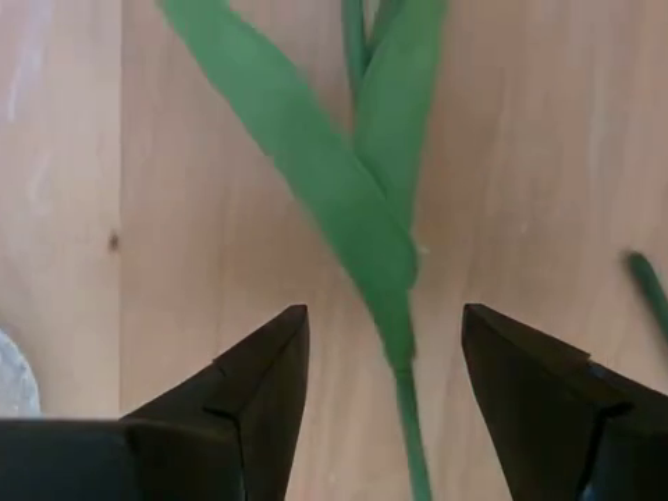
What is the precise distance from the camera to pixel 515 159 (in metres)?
0.110

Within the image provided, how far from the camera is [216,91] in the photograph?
4.28 inches

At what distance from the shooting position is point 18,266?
4.71 inches

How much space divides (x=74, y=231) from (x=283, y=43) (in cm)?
7.1

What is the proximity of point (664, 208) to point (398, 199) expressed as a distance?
68 millimetres

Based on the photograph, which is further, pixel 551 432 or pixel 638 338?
pixel 638 338

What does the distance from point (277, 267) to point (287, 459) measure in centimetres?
4.8

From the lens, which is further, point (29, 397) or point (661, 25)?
point (29, 397)

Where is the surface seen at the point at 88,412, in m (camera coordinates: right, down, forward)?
(-0.070, 0.046, 0.129)

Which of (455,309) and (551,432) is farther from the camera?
(455,309)

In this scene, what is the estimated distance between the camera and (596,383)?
0.065 m

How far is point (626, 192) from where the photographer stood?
11.1cm

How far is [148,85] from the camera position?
4.29 inches

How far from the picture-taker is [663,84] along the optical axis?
0.105 m

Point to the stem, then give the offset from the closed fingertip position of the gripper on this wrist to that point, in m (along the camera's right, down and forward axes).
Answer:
(404, 416), offset (0.007, 0.027, 0.017)

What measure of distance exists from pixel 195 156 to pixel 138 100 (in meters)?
0.019

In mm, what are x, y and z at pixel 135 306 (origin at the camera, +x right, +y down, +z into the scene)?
(-53, 15, 121)

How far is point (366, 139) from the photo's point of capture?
0.110 metres
